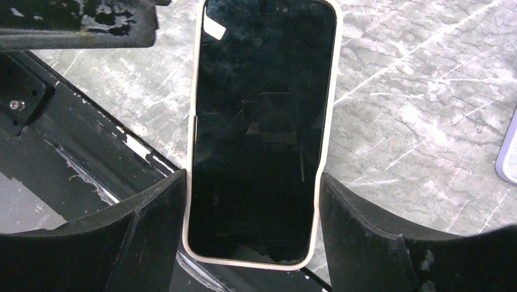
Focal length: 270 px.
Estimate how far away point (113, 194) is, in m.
0.277
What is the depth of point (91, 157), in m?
0.283
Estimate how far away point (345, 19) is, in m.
0.250
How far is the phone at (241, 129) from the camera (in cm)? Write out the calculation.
True size ≈ 7.3 cm
Opposite edges: (189, 125), (328, 137)
Size in pixels = √((328 − 189)² + (137 − 125)²) = 140 px
Depth = focal length × true size ÷ size in pixels = 270 × 7.3 ÷ 140 = 14.1 cm
